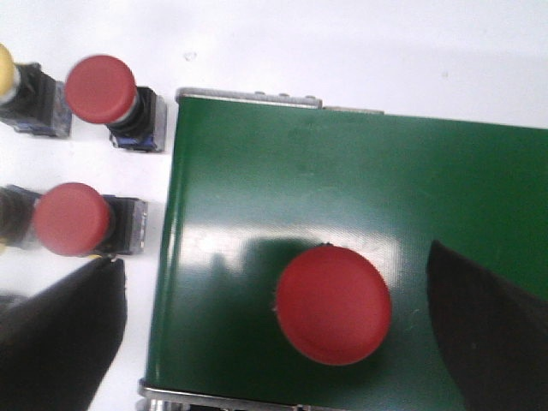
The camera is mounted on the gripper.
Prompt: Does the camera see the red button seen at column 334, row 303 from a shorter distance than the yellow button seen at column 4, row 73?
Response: yes

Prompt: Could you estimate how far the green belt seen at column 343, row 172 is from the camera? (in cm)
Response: Approximately 22.0 centimeters.

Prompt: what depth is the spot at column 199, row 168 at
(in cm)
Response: Roughly 22.3 centimeters.

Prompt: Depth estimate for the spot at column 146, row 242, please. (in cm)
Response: Looks like 28.8 centimeters.

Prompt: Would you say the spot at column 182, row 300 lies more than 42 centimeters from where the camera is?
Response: no

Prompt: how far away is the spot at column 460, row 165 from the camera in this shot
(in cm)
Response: About 21.8 centimeters from the camera.

